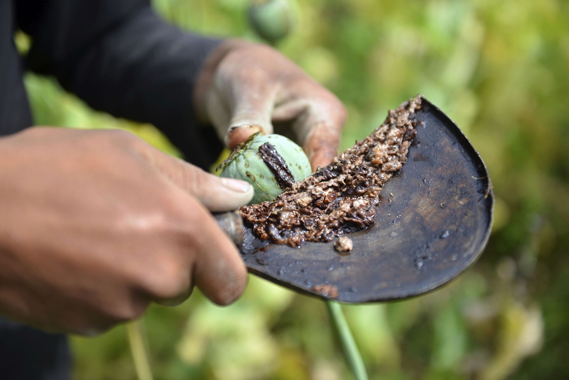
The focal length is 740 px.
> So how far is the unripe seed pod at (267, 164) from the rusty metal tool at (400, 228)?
6.7 cm
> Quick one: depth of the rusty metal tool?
32.5 cm
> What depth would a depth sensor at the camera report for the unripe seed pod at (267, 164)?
34.0 cm
